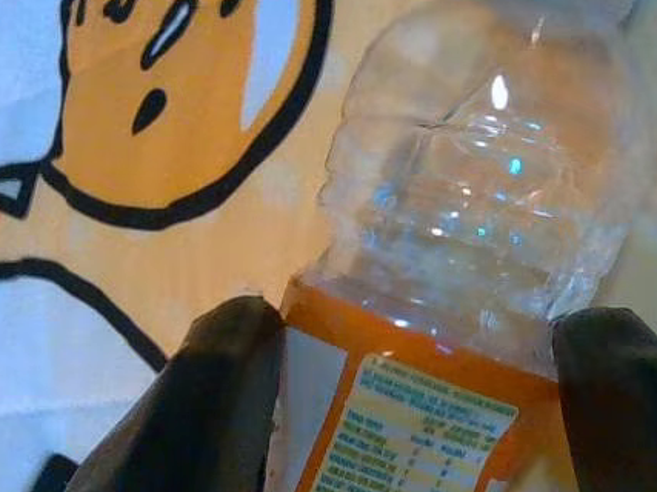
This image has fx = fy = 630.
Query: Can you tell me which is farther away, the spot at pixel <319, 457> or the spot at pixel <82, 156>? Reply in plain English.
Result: Given the spot at pixel <319, 457> and the spot at pixel <82, 156>, the farther one from the lens is the spot at pixel <82, 156>.
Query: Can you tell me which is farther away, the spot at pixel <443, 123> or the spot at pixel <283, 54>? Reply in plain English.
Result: Given the spot at pixel <443, 123> and the spot at pixel <283, 54>, the farther one from the lens is the spot at pixel <283, 54>.
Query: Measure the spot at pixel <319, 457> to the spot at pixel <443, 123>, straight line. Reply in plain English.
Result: From the spot at pixel <319, 457> to the spot at pixel <443, 123> it is 6.3 cm.
